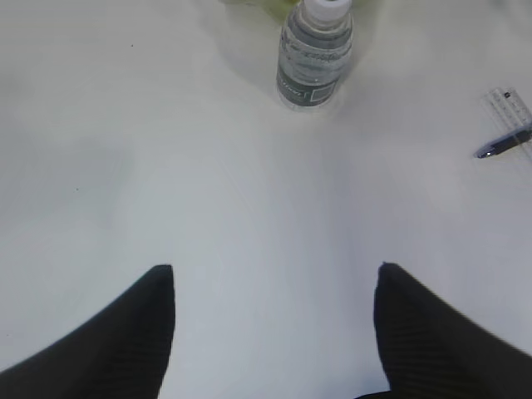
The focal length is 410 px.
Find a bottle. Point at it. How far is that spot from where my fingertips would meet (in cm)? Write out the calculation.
Where the fingertips would meet: pixel (274, 294), depth ≈ 12.0 cm
Bottle: pixel (317, 35), depth ≈ 29.6 cm
Forward = object depth − fingertip depth = 29.6 − 12.0 = 17.6 cm
Right of the fingertips ≈ 3.4 cm
Down from the fingertips ≈ -14.1 cm
Total distance = √(forward² + right² + down²) = √(17.6² + 3.4² + (-14.1)²) = 22.8 cm
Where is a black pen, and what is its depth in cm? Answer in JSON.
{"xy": [518, 137], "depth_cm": 42.6}
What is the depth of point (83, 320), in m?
0.404
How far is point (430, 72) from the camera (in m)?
0.441
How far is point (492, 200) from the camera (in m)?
0.422
